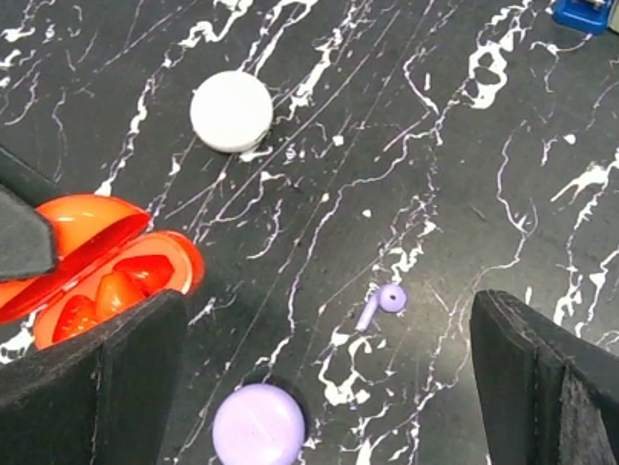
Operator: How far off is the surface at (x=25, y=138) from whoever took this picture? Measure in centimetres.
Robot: Approx. 40.5 centimetres
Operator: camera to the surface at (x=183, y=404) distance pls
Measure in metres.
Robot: Approx. 0.351 metres
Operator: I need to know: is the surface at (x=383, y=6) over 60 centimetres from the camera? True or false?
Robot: False
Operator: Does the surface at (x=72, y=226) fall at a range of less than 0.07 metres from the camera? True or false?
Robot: False
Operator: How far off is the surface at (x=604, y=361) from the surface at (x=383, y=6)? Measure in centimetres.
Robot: Approx. 32.9 centimetres
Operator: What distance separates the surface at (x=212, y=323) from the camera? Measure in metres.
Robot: Approx. 0.357 metres
